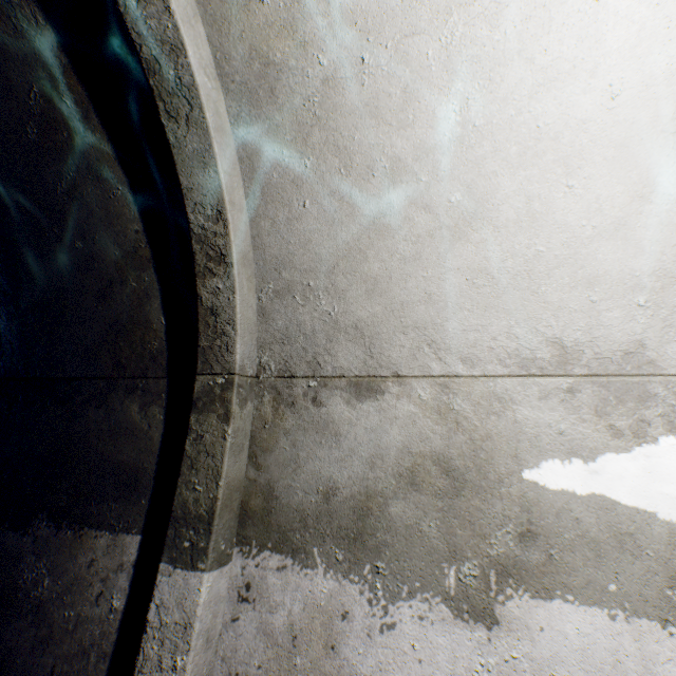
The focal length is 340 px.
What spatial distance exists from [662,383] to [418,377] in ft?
3.59

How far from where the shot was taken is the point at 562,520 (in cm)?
150

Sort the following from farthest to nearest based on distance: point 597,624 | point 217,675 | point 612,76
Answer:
point 217,675 → point 612,76 → point 597,624

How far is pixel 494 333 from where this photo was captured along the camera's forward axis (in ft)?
5.80

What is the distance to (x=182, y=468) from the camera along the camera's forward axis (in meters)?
1.78

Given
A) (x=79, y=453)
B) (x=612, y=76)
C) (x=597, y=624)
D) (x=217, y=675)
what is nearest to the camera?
(x=597, y=624)

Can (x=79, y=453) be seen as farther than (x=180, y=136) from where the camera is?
Yes

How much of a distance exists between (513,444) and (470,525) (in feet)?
1.42

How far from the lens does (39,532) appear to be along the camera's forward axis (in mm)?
2080

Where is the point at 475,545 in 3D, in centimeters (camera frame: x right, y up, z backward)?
(63, -94, -154)

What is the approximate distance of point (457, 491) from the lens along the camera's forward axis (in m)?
1.63

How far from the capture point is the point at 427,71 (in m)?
1.60

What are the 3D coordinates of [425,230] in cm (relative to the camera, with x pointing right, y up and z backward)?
(47, 58, -183)

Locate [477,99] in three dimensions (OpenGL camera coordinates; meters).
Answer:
(0.67, 1.13, -1.61)

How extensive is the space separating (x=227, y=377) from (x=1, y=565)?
1.85 metres

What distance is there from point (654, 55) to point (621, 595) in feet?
7.33

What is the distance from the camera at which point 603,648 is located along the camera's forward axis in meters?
1.31

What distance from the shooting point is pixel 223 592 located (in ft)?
5.49

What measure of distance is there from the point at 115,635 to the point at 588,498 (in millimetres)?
2420

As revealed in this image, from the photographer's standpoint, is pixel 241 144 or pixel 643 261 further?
pixel 241 144

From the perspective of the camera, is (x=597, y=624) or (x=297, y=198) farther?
(x=297, y=198)

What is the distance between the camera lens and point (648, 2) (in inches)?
53.5

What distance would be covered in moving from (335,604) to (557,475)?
1189 mm
